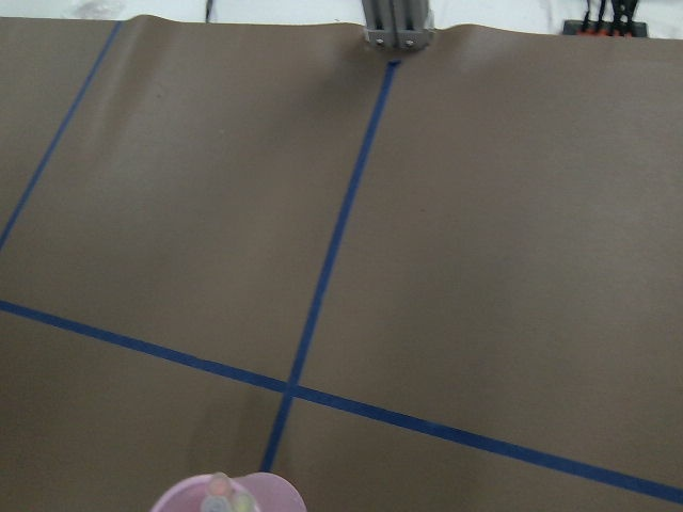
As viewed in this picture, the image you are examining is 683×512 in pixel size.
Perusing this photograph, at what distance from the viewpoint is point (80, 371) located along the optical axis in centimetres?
48.5

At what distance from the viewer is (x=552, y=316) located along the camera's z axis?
0.40 metres

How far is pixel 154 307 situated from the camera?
1.623 feet

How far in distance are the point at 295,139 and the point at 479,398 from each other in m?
0.33

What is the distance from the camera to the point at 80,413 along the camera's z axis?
1.529 ft

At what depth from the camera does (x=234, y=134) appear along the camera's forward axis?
564 mm

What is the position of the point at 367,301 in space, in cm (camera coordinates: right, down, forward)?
(2.3, 4.2, 44.3)

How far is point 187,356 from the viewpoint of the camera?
46.4cm

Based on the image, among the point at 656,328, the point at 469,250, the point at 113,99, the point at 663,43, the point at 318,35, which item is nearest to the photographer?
the point at 656,328

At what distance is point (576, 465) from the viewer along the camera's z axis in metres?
0.35

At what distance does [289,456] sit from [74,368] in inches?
9.61

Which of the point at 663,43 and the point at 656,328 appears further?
the point at 663,43

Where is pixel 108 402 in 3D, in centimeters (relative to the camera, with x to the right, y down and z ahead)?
(-22.0, 14.0, 46.4)

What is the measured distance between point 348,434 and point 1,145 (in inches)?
23.81

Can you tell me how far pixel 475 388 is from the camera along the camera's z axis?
391mm

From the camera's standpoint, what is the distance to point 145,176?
1.873 feet

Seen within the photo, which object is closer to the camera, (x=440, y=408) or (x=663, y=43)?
(x=440, y=408)

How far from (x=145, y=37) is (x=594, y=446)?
2.327ft

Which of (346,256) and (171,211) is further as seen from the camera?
(171,211)

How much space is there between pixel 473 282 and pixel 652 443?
0.17 metres

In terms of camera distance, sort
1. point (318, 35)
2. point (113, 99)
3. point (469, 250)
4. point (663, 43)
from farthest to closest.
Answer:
point (113, 99), point (318, 35), point (663, 43), point (469, 250)

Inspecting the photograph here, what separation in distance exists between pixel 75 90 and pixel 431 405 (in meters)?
0.62

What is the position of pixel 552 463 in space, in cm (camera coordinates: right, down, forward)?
(15.3, 15.2, 35.8)
